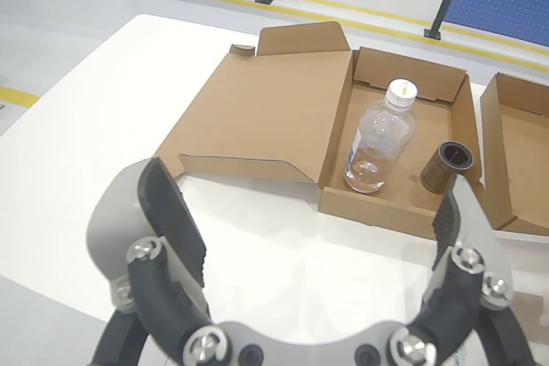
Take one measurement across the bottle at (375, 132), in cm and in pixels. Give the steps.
Physical size ≈ 6.1 cm
Edges: (359, 122), (403, 149)
Size in the image = sqrt((403 - 359)^2 + (149 - 122)^2) = 52 px
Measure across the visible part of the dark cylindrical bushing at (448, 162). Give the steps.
Physical size ≈ 8.2 cm
Edges: (424, 187), (465, 146)
Size in the image = sqrt((465 - 424)^2 + (187 - 146)^2) = 58 px
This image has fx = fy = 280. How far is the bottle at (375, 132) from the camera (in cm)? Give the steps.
Distance from the camera = focal length * physical size / size in the image = 280 * 6.1 / 52 = 32.8 cm
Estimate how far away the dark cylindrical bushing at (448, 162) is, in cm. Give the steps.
Distance from the camera = focal length * physical size / size in the image = 280 * 8.2 / 58 = 39.6 cm
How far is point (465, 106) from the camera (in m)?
0.483
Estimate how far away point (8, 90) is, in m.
1.603
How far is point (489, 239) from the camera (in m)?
0.091
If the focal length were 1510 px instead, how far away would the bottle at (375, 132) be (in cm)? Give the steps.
Distance from the camera = focal length * physical size / size in the image = 1510 * 6.1 / 52 = 177.1 cm
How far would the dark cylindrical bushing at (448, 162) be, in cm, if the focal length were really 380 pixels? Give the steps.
Distance from the camera = focal length * physical size / size in the image = 380 * 8.2 / 58 = 53.7 cm
